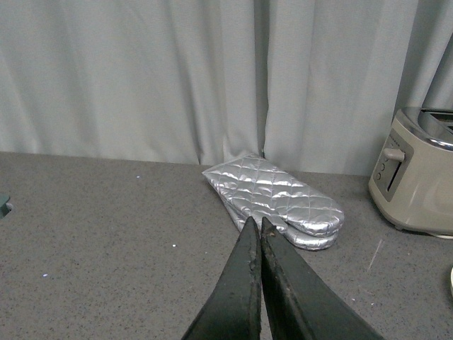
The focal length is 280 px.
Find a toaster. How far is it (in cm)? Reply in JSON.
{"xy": [411, 180], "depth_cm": 46.4}
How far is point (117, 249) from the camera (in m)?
0.458
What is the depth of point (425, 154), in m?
0.438
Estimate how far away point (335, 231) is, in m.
0.467
